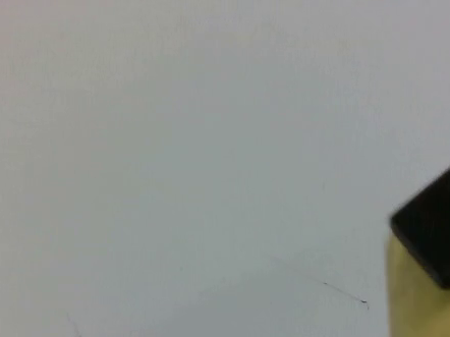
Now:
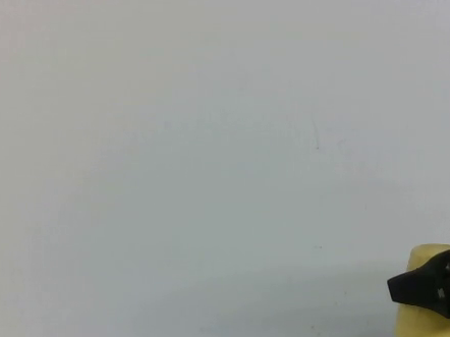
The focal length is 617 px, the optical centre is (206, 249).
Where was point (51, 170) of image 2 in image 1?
out of view
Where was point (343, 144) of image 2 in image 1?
[117, 328]
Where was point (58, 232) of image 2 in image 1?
out of view
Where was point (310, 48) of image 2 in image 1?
[21, 233]
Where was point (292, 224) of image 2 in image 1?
out of view
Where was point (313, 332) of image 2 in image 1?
out of view
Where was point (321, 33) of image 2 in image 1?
[29, 210]
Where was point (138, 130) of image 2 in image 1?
out of view
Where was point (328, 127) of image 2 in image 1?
[88, 317]
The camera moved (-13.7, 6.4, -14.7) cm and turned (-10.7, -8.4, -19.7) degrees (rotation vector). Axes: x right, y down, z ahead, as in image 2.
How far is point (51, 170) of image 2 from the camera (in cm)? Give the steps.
In image 1: out of view, so can't triangulate
Depth by eye ~ 57.5 cm
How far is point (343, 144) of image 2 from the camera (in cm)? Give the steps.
In image 1: (117, 328)
Lens distortion: small
Corrected for the turn = (117, 328) rotated by (10.7, 8.4, 19.7) degrees = (205, 195)
Shift in x = 205 - 343 = -138 px
Pixels from centre = 205 - 206 = -1 px
Depth = (focal length * move right - pixels from centre * move ahead) / shift = (617 * (-13.7) - (-1) * (-14.7)) / (-138) = (-8452.9 - 14.7) / (-138) = -8467.6 / (-138) = 61.4 cm
